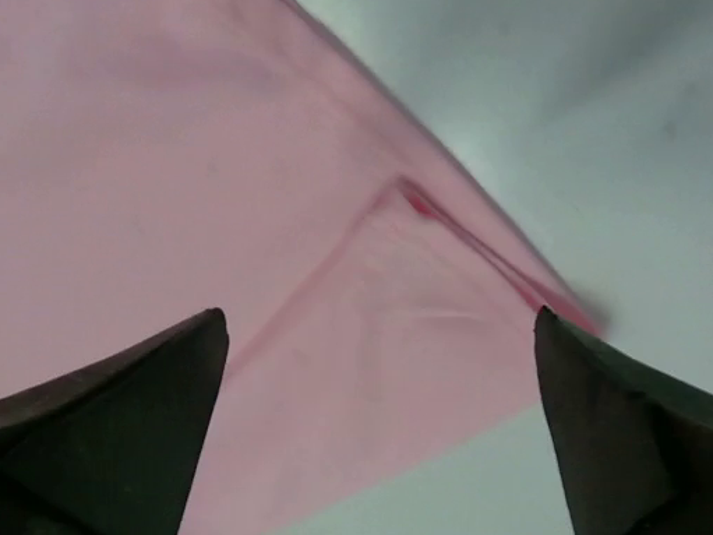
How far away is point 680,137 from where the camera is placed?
172mm

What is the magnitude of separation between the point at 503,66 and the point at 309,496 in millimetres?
275

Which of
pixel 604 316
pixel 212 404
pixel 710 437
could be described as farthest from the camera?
pixel 604 316

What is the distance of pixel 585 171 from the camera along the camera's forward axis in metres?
0.18

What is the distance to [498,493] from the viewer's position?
306 millimetres

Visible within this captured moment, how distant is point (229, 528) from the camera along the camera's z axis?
377 millimetres

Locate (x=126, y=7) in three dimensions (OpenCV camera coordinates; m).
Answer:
(-0.075, -0.085, 0.181)

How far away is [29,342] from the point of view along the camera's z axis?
0.29 meters

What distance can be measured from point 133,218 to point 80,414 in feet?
0.53

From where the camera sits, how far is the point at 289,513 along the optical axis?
353mm

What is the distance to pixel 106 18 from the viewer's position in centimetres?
18.5

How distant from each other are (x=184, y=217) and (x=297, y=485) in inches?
7.34

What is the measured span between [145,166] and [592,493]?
18.9 cm

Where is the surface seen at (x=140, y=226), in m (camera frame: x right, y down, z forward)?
(-0.090, -0.017, 0.235)

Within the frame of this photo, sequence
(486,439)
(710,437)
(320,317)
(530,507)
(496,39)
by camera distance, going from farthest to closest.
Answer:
(530,507)
(486,439)
(320,317)
(496,39)
(710,437)

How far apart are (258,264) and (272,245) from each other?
0.01 m

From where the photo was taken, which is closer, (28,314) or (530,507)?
(28,314)

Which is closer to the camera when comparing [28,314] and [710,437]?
[710,437]

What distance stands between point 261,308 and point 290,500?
156 millimetres

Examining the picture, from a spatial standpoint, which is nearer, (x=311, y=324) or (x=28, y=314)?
(x=311, y=324)

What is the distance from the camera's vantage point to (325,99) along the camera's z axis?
18.7 cm

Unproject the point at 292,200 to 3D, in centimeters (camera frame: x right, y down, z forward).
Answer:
(-2.4, -2.6, 21.4)

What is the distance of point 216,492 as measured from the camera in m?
0.35
